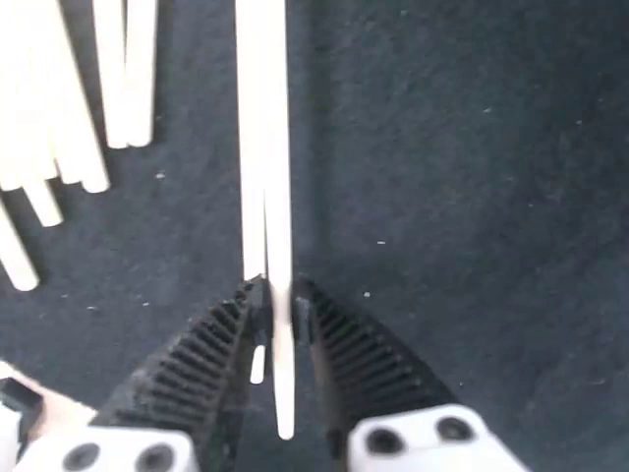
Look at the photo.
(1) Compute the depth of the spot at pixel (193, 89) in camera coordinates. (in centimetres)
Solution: about 11.9 cm
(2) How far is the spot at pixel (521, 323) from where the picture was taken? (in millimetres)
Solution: about 158 mm
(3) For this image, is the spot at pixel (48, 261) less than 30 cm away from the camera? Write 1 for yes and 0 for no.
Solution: 1
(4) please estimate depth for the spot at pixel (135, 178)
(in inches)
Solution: about 5.0 in
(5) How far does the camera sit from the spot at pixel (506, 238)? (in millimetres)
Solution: about 143 mm
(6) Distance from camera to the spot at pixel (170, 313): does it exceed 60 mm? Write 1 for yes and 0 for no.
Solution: 1
